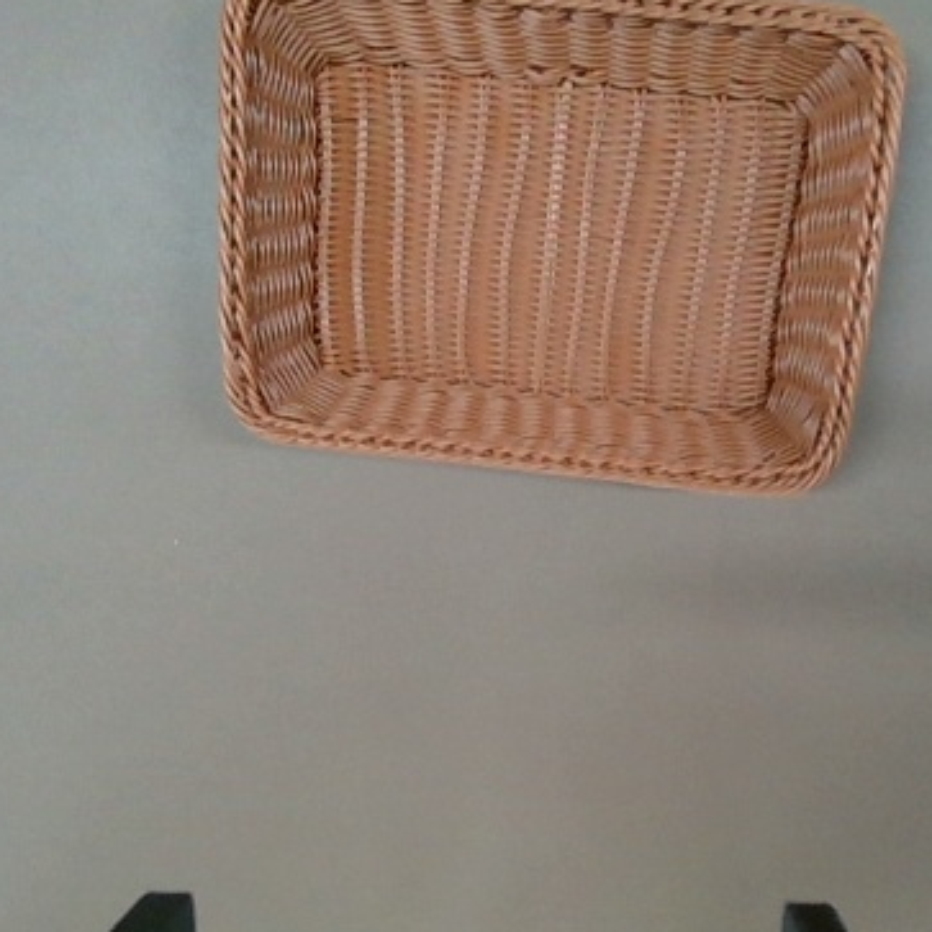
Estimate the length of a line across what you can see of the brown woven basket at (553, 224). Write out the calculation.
True span ~ 34.4 cm
Opposite edges: (224, 191), (875, 258)
Apparent span = sqrt((875 - 224)**2 + (258 - 191)**2) = 654 px
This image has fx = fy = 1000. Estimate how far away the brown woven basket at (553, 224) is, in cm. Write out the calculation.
Depth = focal length * true span / apparent span = 1000 * 34.4 / 654 = 52.6 cm
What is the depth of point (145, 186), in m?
0.576
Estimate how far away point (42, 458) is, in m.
0.626
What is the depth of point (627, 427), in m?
0.585
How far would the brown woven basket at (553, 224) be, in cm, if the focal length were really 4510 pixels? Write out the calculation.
Depth = focal length * true span / apparent span = 4510 * 34.4 / 654 = 237.2 cm
